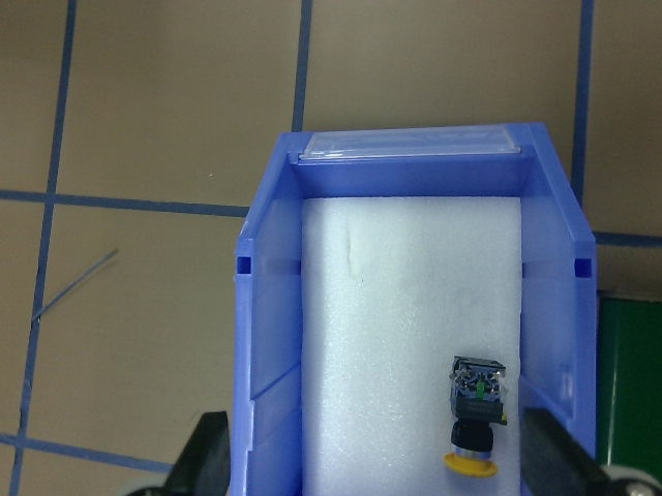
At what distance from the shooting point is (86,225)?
1.501ft

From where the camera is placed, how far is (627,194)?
0.386 metres

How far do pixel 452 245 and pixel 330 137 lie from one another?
0.415 feet

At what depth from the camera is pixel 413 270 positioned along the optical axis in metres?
0.378

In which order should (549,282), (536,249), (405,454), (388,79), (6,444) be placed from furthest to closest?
(6,444)
(388,79)
(405,454)
(536,249)
(549,282)

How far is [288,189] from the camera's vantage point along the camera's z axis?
0.359m

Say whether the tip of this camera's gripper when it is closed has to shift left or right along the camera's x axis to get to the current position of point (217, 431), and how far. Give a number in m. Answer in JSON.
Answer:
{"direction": "left", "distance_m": 0.045}

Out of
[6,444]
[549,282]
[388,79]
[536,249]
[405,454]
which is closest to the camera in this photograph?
[549,282]

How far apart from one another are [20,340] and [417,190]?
1.315 ft

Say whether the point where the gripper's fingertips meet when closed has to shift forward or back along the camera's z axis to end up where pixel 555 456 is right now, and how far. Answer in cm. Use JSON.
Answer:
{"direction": "back", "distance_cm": 4.0}

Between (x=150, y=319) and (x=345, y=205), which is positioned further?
(x=150, y=319)

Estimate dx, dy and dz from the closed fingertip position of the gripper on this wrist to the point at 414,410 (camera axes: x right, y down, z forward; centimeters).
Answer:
(5.0, 6.8, 21.2)

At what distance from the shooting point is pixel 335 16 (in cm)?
43.1

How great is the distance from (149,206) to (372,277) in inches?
8.78

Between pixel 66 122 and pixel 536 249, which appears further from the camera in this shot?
pixel 66 122

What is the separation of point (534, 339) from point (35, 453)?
0.457m

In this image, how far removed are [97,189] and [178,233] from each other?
0.093 m

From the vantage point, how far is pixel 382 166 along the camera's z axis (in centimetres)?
35.6

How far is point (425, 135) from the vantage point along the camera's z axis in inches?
14.12

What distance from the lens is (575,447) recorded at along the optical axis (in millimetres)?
119

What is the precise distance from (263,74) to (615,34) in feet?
0.987

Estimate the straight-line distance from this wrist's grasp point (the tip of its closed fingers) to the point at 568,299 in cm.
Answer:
16.2

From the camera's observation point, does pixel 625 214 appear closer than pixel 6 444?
Yes

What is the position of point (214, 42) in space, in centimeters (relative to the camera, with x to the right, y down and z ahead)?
(-11.1, -19.4, 44.8)

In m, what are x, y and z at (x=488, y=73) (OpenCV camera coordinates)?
(0.132, -0.150, 0.408)

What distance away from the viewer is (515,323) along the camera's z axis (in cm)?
36.5

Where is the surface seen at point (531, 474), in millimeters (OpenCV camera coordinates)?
(56, 65, 137)
